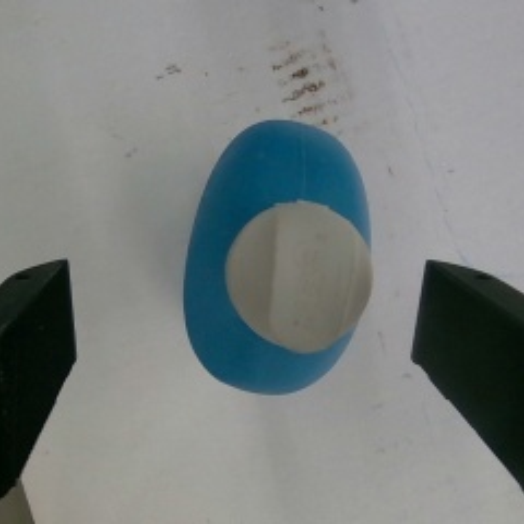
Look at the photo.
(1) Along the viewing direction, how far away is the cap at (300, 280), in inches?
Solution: 3.8in
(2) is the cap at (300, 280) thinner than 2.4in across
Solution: Yes
